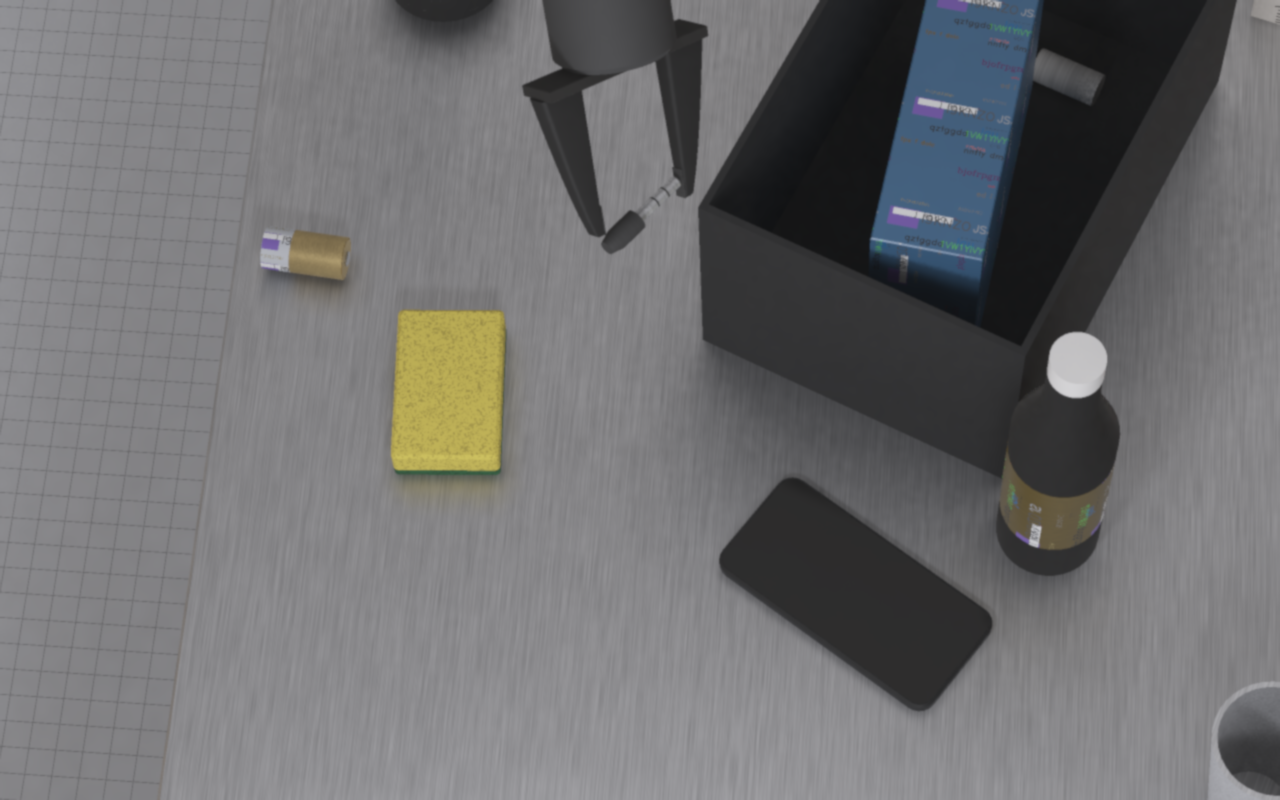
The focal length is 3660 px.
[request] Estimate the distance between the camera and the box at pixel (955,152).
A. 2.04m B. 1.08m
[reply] A
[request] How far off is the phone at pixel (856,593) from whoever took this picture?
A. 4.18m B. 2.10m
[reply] B
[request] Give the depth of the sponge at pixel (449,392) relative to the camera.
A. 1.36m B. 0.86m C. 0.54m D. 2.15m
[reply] D
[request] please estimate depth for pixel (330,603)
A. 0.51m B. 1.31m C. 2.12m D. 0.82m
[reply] C
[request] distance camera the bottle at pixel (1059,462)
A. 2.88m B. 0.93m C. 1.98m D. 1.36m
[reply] C
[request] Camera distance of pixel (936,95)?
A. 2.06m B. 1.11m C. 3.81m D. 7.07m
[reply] A
